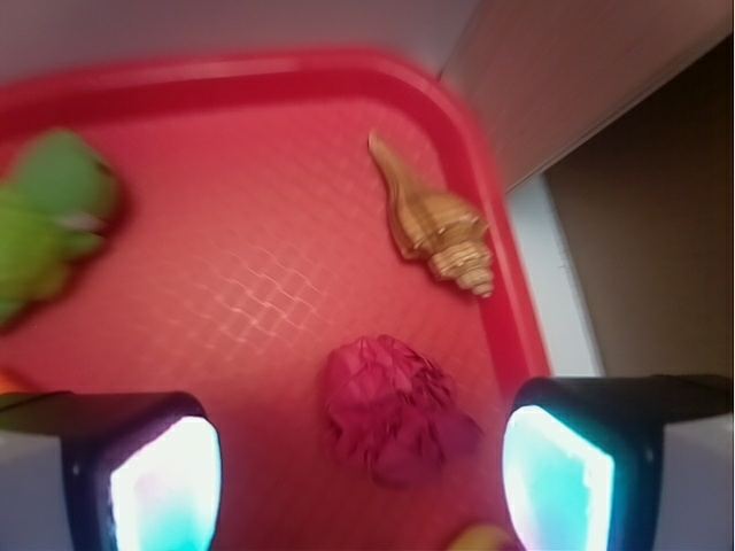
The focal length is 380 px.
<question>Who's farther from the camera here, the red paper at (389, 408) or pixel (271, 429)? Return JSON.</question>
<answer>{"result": "pixel (271, 429)"}</answer>
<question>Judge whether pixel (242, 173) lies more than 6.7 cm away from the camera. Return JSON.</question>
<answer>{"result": true}</answer>
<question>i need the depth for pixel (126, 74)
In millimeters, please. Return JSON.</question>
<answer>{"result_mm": 144}</answer>
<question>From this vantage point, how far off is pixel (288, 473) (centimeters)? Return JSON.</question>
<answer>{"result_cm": 13.7}</answer>
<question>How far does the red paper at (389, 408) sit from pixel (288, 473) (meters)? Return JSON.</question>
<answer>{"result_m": 0.052}</answer>
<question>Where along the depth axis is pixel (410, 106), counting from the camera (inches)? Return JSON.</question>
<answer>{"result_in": 6.8}</answer>
